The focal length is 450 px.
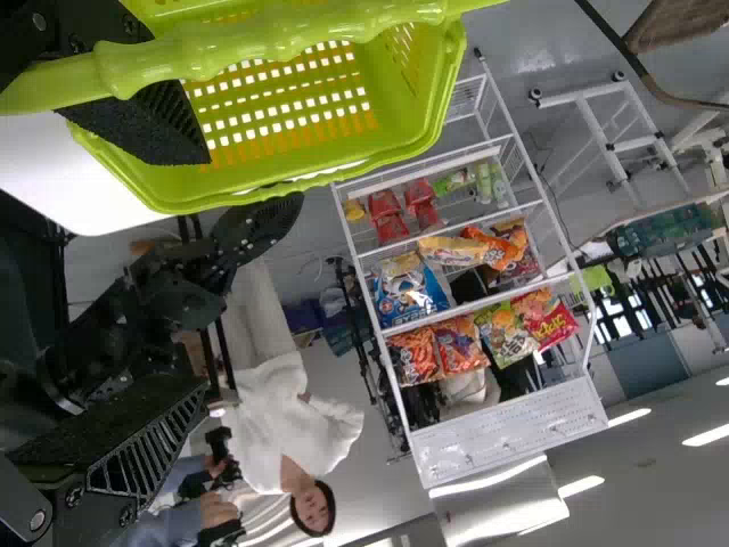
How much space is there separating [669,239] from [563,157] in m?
1.193

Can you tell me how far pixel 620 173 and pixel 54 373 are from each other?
2198 millimetres

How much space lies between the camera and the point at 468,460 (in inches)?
61.67

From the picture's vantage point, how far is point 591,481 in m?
4.938

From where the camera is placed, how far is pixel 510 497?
3.492 metres

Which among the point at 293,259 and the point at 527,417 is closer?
the point at 527,417

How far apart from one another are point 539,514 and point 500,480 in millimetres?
401

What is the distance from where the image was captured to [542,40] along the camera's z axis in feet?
5.797

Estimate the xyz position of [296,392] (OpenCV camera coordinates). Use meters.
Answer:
(-0.319, 0.590, 2.138)

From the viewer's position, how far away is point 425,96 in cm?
36.0

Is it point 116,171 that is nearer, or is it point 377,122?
point 116,171

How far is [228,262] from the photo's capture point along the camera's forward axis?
0.434 meters

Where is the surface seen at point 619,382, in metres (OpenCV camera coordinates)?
(5.023, 2.227, 8.729)

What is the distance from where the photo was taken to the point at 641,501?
401.7 cm

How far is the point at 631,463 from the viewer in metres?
5.067

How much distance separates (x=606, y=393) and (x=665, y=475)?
4.622m

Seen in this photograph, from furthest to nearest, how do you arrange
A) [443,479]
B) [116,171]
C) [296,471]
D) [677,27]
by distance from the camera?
[296,471] > [443,479] > [677,27] > [116,171]
